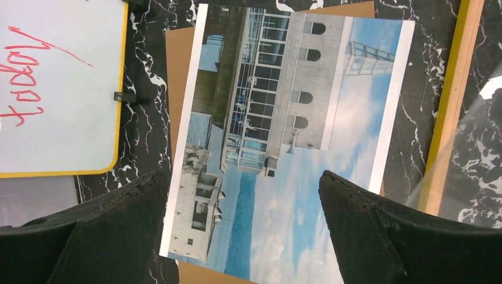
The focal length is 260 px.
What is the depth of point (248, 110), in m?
0.374
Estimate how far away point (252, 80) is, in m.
0.372
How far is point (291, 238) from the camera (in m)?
0.365
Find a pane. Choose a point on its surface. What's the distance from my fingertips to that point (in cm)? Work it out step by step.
Where the fingertips would meet: at (242, 175), depth: about 14.9 cm
Pane: at (269, 47), depth: about 36.7 cm
Forward = object depth - fingertip depth = 36.7 - 14.9 = 21.8 cm
Right of the fingertips: about 3.5 cm
Down from the fingertips: about -15.7 cm
Straight-line distance = sqrt(forward^2 + right^2 + down^2) = sqrt(21.8^2 + 3.5^2 + (-15.7)^2) = 27.1 cm
